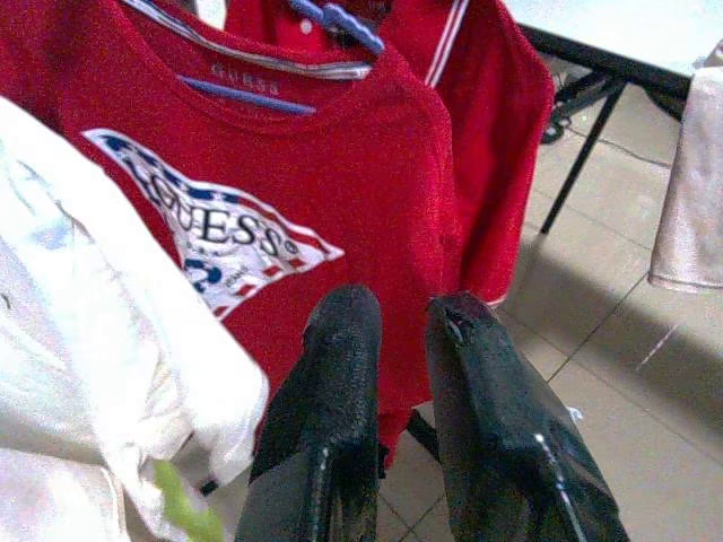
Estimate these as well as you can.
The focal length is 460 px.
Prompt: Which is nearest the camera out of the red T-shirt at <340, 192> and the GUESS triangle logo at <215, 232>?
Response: red T-shirt

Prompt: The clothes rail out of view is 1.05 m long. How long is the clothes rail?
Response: 1.05 m

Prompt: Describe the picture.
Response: Two dark gripper fingers point toward red garments on hangers, one with a GUESS logo, with white fabric on the left and a tiled floor below.

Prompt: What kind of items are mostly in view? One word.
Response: Clothes

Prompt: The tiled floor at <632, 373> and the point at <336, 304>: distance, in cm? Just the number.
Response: 112

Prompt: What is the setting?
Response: It is an indoor space with a tiled floor where clothes are hung up.

